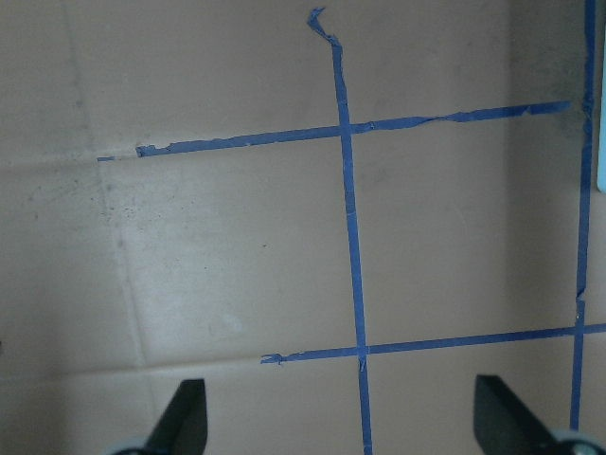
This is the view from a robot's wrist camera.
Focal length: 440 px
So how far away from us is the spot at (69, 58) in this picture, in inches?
16.3 inches
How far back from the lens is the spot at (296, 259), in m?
0.459 meters
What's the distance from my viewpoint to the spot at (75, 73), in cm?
41.8 centimeters
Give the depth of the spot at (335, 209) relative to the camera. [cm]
44.6 centimeters
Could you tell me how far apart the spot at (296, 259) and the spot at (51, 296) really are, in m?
0.268 meters
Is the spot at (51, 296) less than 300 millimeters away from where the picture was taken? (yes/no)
no
